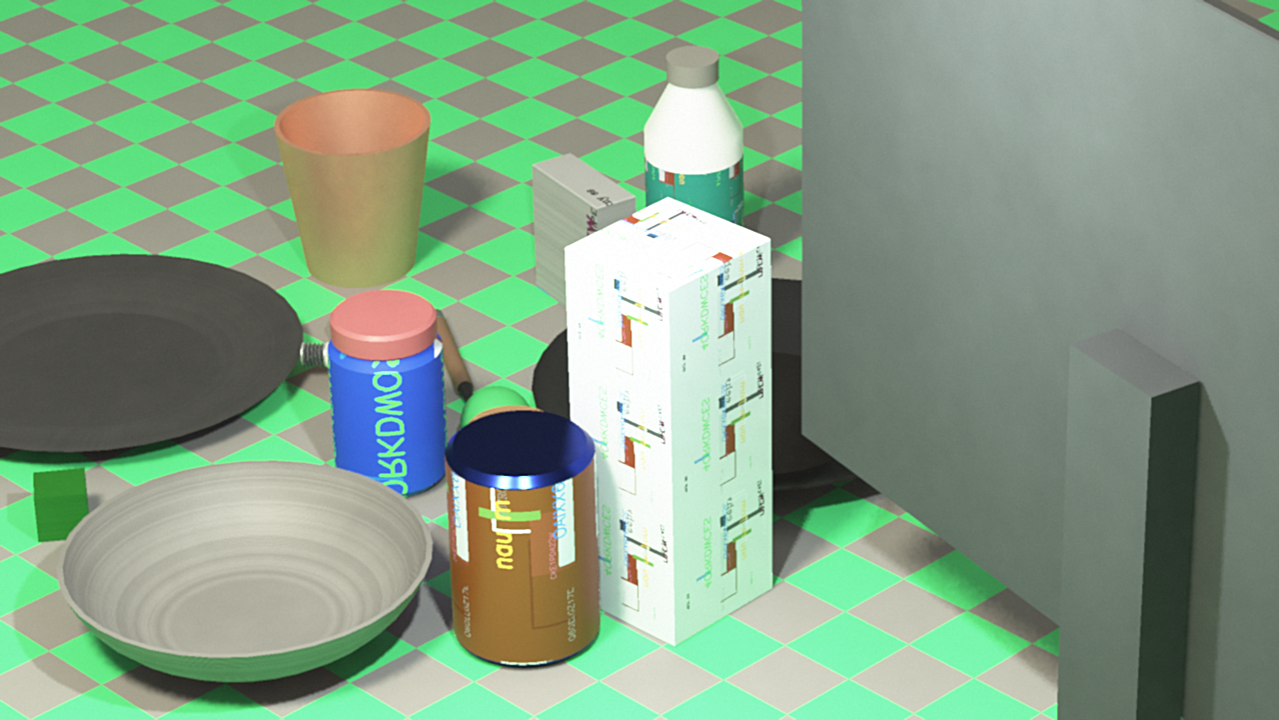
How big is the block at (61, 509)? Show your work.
True size ~ 3.7 cm
Opposite edges: (57, 470), (64, 539)
Size in the image = sqrt((64 - 57)**2 + (539 - 470)**2) = 69 px
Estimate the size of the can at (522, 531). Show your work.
True size ~ 12.7 cm
Opposite edges: (518, 410), (528, 667)
Size in the image = sqrt((528 - 518)**2 + (667 - 410)**2) = 257 px
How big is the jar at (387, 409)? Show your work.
True size ~ 10.5 cm
Opposite edges: (381, 290), (392, 488)
Size in the image = sqrt((392 - 381)**2 + (488 - 290)**2) = 198 px
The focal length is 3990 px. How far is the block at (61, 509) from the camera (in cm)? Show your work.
Depth = focal length * true size / size in the image = 3990 * 3.7 / 69 = 214.0 cm
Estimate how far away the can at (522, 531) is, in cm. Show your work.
Depth = focal length * true size / size in the image = 3990 * 12.7 / 257 = 197.2 cm
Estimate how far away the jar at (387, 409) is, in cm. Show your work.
Depth = focal length * true size / size in the image = 3990 * 10.5 / 198 = 211.6 cm
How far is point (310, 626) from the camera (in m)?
2.013
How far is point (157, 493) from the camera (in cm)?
206.5
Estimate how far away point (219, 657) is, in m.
1.917
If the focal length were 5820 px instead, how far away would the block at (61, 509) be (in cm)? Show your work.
Depth = focal length * true size / size in the image = 5820 * 3.7 / 69 = 312.1 cm
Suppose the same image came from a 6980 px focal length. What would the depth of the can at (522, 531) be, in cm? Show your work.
Depth = focal length * true size / size in the image = 6980 * 12.7 / 257 = 344.9 cm
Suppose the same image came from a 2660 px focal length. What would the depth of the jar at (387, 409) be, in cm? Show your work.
Depth = focal length * true size / size in the image = 2660 * 10.5 / 198 = 141.1 cm
